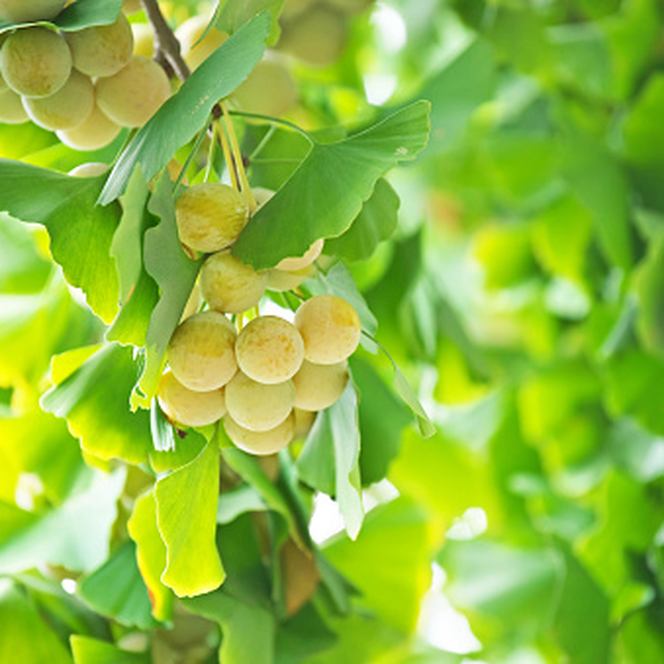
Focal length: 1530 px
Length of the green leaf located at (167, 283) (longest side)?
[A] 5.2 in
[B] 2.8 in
B
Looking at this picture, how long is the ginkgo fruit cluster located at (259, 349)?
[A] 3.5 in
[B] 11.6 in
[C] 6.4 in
A
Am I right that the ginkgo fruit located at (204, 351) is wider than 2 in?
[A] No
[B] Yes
A
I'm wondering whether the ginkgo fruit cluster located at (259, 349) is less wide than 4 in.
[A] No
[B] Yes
B
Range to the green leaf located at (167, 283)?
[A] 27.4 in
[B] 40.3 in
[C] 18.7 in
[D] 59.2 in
C
